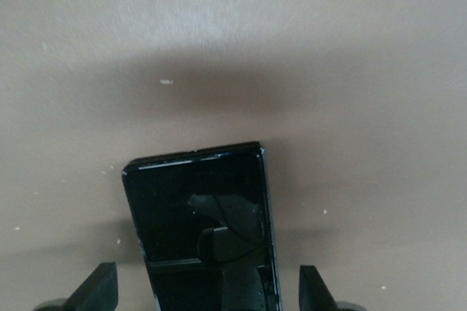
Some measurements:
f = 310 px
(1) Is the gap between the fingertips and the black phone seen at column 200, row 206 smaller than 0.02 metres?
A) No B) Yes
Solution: A)
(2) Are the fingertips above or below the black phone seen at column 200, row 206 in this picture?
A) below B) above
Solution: A)
